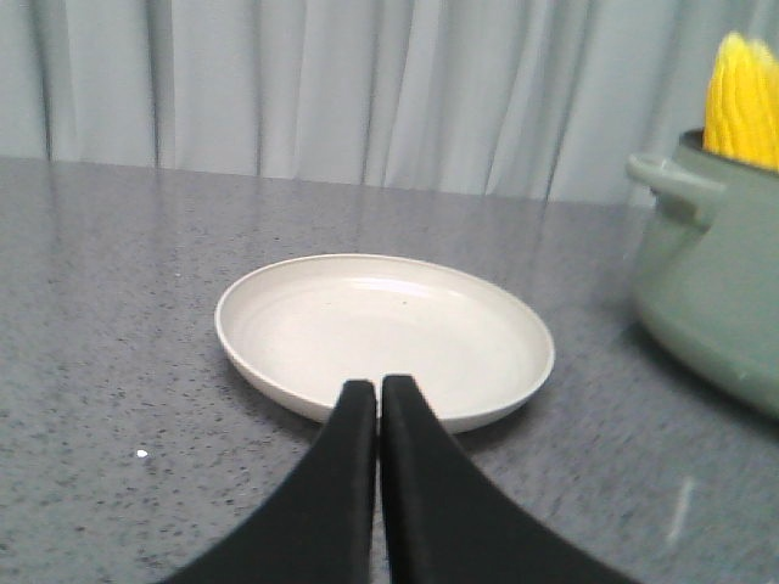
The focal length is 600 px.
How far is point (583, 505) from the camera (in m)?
0.272
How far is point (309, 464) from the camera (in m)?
0.084
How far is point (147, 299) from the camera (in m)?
0.410
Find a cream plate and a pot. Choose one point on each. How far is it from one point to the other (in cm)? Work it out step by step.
Cream plate: pixel (307, 325), depth ≈ 38.2 cm
Pot: pixel (707, 262), depth ≈ 35.0 cm
Gap in the image plane ≈ 23.8 cm
Depth gap = 38.2 − 35.0 = 3.2 cm
Distance = √(gap in the image plane² + depth gap²) = √(23.8² + 3.2²) = 24.0 cm
